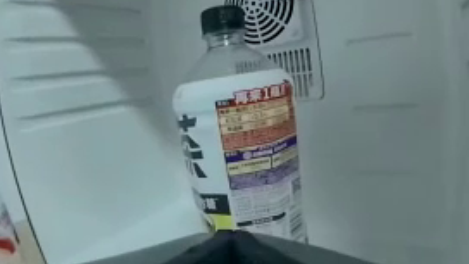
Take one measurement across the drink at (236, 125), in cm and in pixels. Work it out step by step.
Actual span ≈ 7.1 cm
Opposite edges: (178, 131), (295, 121)
Span in pixels = √((295 − 178)² + (131 − 121)²) = 117 px
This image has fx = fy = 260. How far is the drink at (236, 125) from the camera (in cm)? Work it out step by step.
Distance from the camera = focal length × actual span / span in pixels = 260 × 7.1 / 117 = 15.8 cm
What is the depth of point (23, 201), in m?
0.227
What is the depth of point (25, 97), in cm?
23.1
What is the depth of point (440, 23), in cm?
16.8
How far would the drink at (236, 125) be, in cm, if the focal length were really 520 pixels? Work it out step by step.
Distance from the camera = focal length × actual span / span in pixels = 520 × 7.1 / 117 = 31.6 cm
